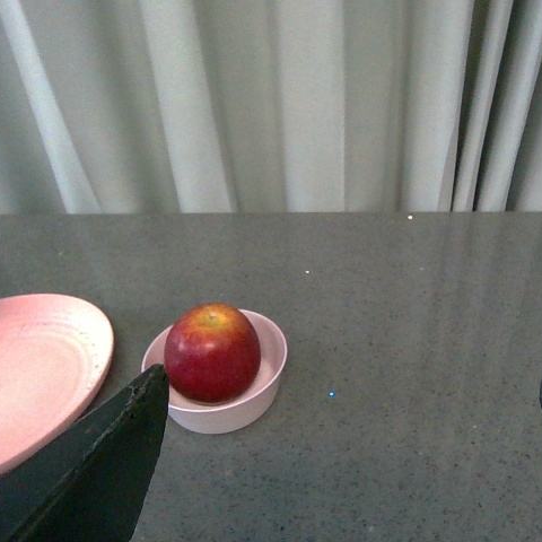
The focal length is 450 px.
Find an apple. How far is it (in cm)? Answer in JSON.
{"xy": [212, 358], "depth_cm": 34.3}
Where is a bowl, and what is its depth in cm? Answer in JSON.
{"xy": [206, 418], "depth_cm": 34.4}
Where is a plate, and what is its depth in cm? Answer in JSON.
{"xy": [32, 352], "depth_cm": 43.9}
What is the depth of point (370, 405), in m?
0.39
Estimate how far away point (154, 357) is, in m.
0.39
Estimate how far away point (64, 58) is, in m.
0.58
